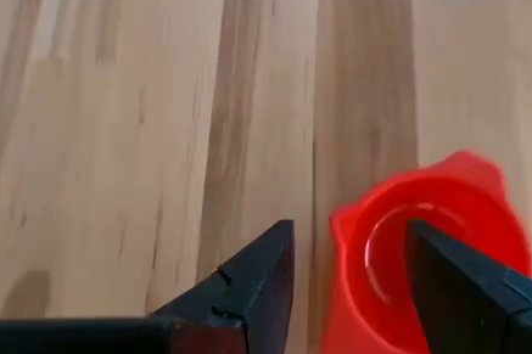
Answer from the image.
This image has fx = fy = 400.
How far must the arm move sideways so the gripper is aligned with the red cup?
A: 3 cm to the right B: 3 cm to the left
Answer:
A
